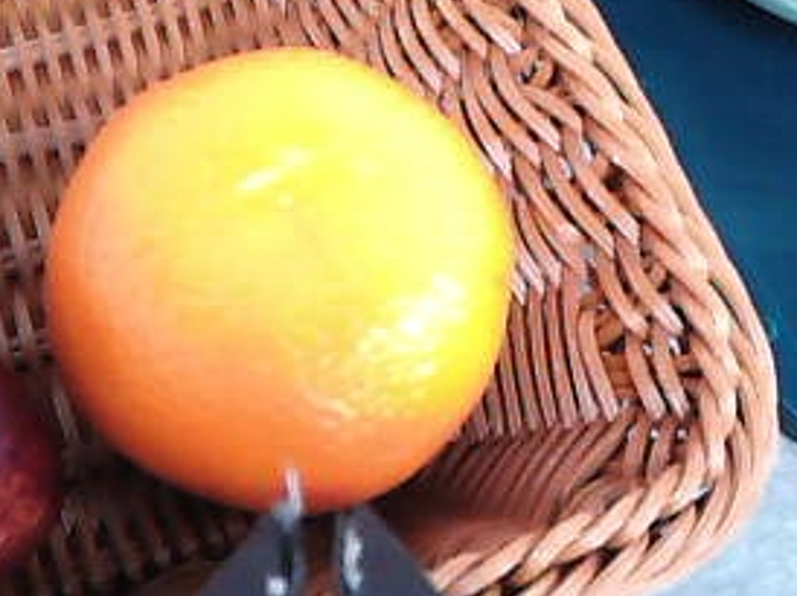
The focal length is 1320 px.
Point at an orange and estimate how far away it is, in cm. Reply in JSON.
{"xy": [283, 242], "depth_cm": 19.6}
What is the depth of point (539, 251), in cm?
23.0
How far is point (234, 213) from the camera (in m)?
0.20
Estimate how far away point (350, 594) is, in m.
0.11
